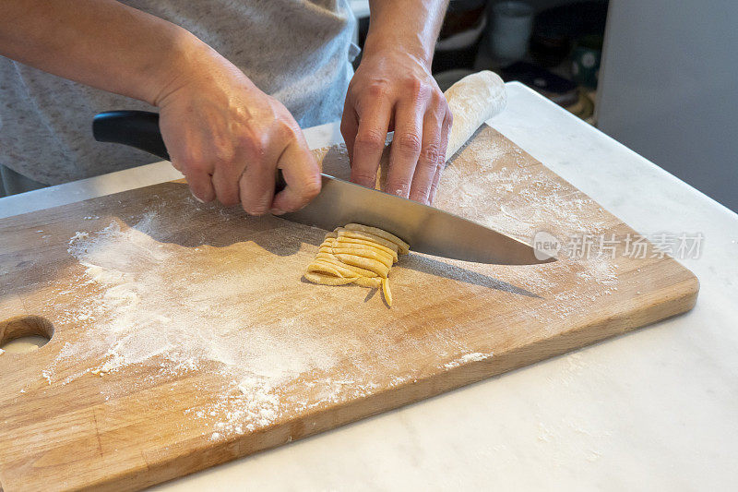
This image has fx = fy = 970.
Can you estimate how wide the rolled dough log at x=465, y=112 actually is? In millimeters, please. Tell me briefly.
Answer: Measured across, the rolled dough log at x=465, y=112 comes to 37 mm.
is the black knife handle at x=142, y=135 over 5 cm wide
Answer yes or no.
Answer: no
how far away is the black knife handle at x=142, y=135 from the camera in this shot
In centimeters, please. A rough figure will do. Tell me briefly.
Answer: The black knife handle at x=142, y=135 lies at roughly 64 cm from the camera.
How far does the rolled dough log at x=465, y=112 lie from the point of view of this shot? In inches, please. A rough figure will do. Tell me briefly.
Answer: Looking through the camera, the rolled dough log at x=465, y=112 is about 28 in away.
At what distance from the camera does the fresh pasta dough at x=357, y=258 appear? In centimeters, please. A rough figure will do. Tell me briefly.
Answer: In camera coordinates, the fresh pasta dough at x=357, y=258 has a depth of 61 cm.
